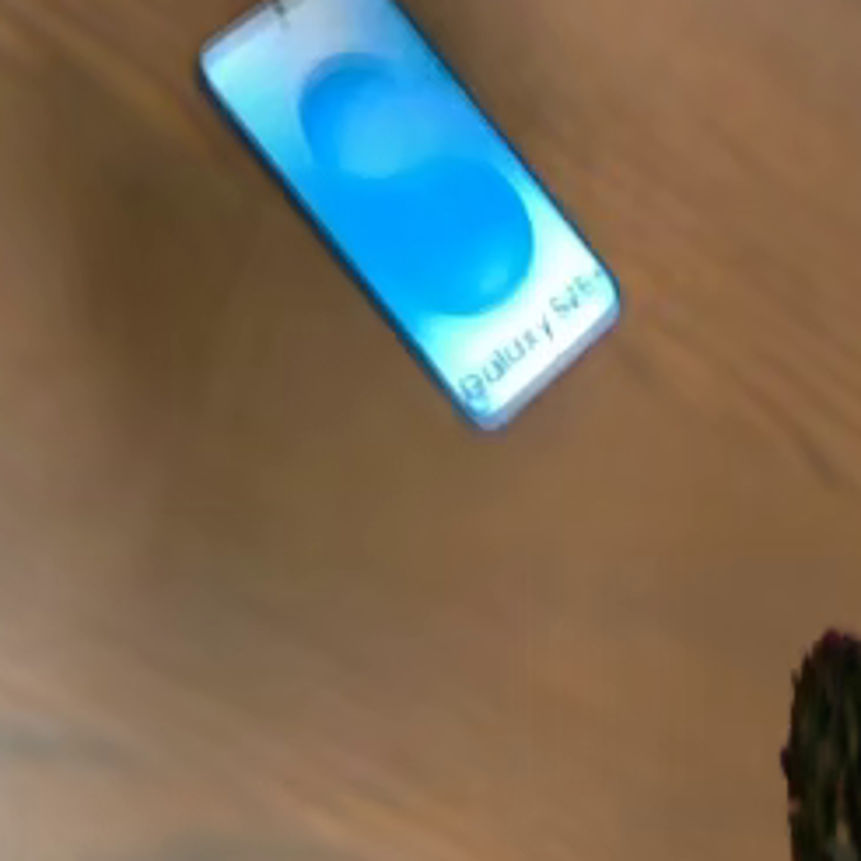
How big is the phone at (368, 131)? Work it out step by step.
True size ≈ 16.3 cm
Opposite edges: (266, 1), (559, 372)
Size in pixels = √((559 - 266)² + (372 - 1)²) = 473 px
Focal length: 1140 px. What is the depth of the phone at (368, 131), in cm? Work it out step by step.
Distance from the camera = focal length · true size / size in pixels = 1140 · 16.3 / 473 = 39.3 cm
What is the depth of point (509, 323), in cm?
38.9
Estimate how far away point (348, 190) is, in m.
0.382
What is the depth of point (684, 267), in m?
0.421
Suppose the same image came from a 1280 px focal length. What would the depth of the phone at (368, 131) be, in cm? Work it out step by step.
Distance from the camera = focal length · true size / size in pixels = 1280 · 16.3 / 473 = 44.1 cm
